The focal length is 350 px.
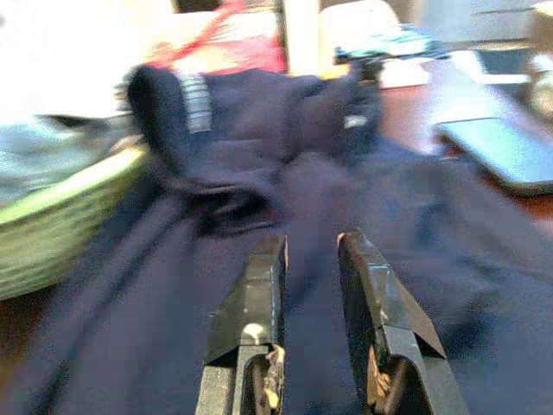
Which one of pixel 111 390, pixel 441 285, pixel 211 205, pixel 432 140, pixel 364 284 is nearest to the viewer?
pixel 364 284

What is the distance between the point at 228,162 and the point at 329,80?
0.424 ft

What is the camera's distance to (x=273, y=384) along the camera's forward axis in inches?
2.50

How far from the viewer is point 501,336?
16.5 centimetres

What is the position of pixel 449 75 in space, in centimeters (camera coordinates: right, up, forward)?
(27.6, 20.2, 55.9)

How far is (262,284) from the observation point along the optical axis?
7.6cm

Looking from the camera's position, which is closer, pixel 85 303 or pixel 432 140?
pixel 85 303

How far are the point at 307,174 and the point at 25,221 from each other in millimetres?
169

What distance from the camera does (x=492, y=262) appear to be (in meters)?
0.20

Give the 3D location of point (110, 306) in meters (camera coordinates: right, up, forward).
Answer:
(-0.088, -0.055, 0.186)

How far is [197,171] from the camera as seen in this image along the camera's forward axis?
0.720ft

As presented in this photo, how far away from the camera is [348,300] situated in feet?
0.29

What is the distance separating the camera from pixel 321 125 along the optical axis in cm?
28.4

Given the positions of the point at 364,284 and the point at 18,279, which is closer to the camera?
the point at 364,284

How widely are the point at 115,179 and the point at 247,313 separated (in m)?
0.18

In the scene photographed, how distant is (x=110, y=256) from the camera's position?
0.21m

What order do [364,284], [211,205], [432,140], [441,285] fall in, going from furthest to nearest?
1. [432,140]
2. [211,205]
3. [441,285]
4. [364,284]

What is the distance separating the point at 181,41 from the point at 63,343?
0.42 meters

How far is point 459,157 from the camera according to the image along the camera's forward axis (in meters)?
0.34

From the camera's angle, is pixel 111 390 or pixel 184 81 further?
pixel 184 81

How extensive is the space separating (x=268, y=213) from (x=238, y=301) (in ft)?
0.48

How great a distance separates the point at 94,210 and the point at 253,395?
0.20m

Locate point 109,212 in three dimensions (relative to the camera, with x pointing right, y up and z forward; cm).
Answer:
(-11.1, -0.6, 23.3)
